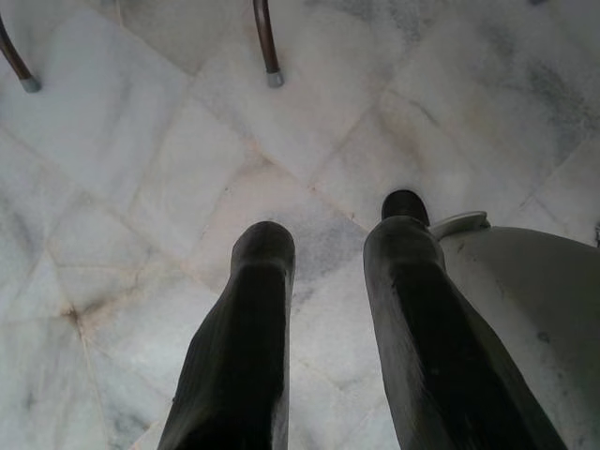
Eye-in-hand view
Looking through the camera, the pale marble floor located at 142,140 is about 62.7 cm away.
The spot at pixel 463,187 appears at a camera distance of 56.5 cm.
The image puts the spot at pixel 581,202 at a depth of 54.6 cm.
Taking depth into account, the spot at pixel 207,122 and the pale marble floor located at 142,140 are 11.6 cm apart.
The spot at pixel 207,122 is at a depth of 60.8 cm.
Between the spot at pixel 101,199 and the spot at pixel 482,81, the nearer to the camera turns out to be the spot at pixel 482,81.
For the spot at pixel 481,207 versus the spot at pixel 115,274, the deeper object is the spot at pixel 115,274.
